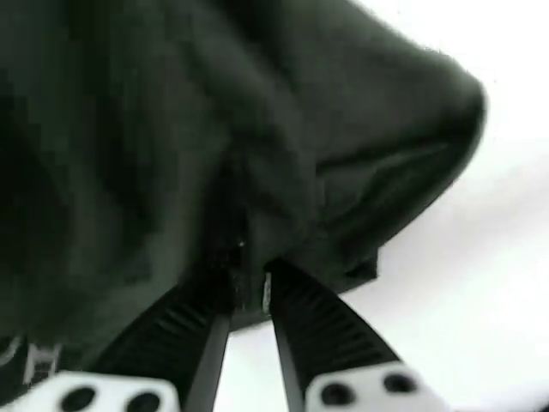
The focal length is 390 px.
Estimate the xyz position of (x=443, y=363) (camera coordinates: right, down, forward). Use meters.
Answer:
(0.078, 0.072, 0.173)

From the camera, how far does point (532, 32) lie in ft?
0.374

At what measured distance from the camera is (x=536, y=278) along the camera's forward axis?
15.2cm

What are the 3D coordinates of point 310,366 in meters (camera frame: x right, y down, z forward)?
(0.010, 0.035, 0.083)

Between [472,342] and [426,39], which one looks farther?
[472,342]

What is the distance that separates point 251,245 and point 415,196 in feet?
0.190

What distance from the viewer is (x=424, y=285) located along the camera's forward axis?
154 mm

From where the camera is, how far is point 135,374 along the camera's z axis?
7.9 cm

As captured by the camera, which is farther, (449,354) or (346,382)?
(449,354)

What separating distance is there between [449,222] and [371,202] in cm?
3.2

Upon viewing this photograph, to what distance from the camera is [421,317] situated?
0.162m

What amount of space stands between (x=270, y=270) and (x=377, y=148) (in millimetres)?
52

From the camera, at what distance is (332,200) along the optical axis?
13.3 centimetres

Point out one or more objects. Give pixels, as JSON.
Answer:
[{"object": "black shirt", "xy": [171, 129]}]

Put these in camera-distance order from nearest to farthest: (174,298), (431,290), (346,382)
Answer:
(346,382)
(174,298)
(431,290)

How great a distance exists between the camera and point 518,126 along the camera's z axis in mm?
126

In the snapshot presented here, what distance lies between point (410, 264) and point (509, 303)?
0.046 metres

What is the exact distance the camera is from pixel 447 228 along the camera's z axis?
0.143 metres
